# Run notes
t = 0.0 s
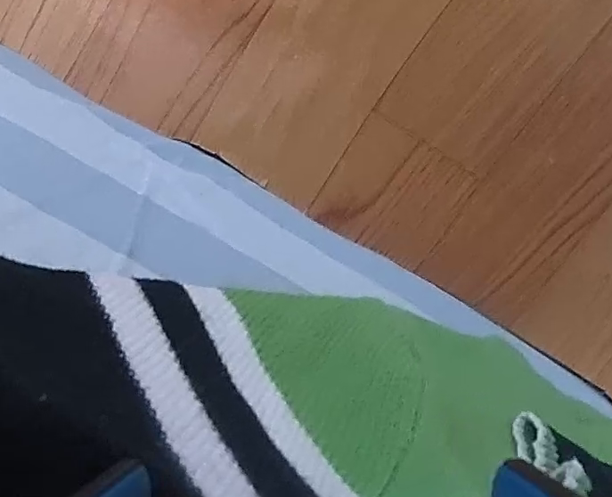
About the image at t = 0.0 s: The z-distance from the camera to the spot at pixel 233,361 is 229 mm.
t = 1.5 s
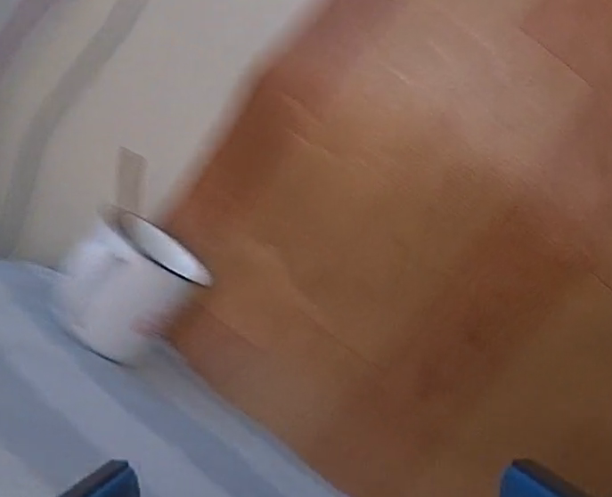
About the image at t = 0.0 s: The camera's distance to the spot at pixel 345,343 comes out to 265 mm.
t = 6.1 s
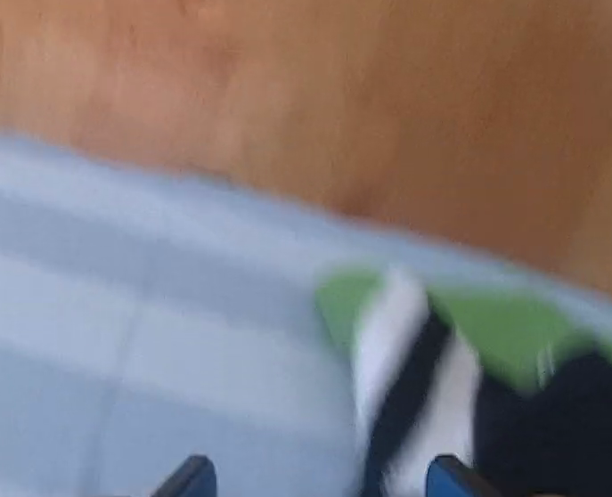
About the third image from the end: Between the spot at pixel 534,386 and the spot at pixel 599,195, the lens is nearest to the spot at pixel 534,386.
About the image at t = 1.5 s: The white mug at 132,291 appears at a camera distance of 447 mm.
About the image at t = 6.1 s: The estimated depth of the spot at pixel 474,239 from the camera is 465 mm.
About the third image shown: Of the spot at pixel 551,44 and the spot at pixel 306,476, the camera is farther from the spot at pixel 551,44.
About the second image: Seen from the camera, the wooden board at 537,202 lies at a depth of 534 mm.
